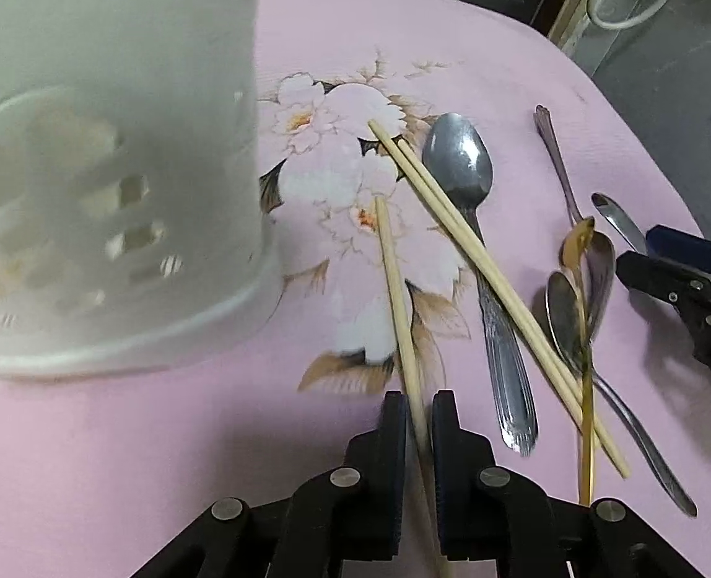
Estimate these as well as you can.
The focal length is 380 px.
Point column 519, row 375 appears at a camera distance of 13.7 cm.
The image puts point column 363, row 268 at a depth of 14.8 cm.
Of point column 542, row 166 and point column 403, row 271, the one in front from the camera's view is point column 403, row 271.
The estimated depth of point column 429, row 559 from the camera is 9.8 cm.
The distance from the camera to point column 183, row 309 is 10.5 cm.
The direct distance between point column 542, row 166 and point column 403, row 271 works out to 12.3 cm.
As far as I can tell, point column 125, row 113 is 5.0 cm from the camera.
